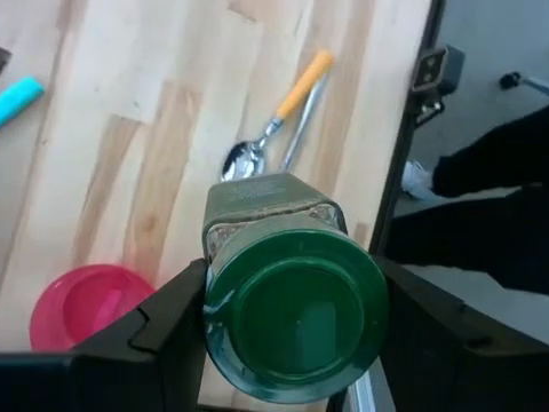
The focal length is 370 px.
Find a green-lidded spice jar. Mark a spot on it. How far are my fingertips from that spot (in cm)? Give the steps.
Where the fingertips would meet: pixel (286, 274), depth ≈ 11.0 cm
Green-lidded spice jar: pixel (296, 308), depth ≈ 8.5 cm
Ahead = object depth - fingertip depth = 8.5 - 11.0 = -2.5 cm
Right of the fingertips ≈ 0.0 cm
Down from the fingertips ≈ 0.4 cm
Distance = √(ahead² + right² + down²) = √((-2.5)² + 0.0² + 0.4²) = 2.5 cm
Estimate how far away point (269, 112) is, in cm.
40.6
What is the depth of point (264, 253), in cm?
8.4
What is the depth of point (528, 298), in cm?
148.8
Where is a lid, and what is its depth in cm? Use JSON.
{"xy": [101, 291], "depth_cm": 37.2}
